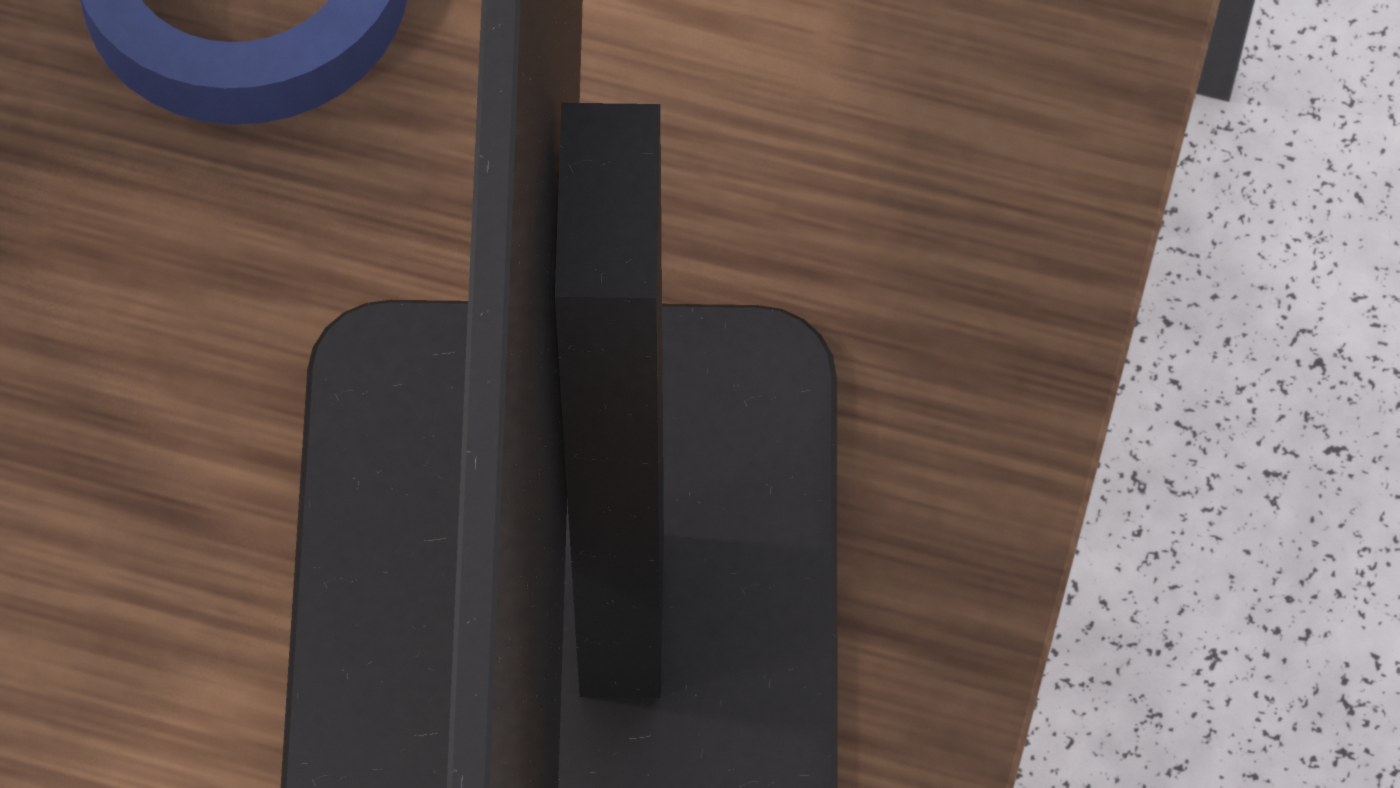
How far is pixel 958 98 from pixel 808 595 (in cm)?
19.2

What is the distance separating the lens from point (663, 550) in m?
1.23

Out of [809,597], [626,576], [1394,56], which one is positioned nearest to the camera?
[626,576]

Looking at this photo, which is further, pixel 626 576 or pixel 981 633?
pixel 981 633

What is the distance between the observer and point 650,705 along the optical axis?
1209mm

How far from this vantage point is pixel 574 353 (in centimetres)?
99.5

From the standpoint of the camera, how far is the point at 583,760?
1.20 meters

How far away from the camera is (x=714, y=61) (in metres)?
1.32

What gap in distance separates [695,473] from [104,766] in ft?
0.67

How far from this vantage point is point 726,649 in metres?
1.22

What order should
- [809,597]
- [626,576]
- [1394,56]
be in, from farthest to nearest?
1. [1394,56]
2. [809,597]
3. [626,576]

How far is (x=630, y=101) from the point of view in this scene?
131.3 cm

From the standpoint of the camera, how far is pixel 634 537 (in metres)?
1.10

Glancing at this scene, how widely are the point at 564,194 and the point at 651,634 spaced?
0.22 meters

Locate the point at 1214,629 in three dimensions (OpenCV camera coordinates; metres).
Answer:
(0.267, 0.122, 2.035)

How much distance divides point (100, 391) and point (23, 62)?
0.417 ft

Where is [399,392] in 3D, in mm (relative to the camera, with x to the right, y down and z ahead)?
(-96, 0, 1255)

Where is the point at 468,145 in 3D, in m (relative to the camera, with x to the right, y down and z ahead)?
(-0.077, -0.083, 1.306)

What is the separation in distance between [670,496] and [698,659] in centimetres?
5.6

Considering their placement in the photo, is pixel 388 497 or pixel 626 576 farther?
pixel 388 497

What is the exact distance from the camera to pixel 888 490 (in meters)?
1.25

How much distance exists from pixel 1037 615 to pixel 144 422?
0.958ft
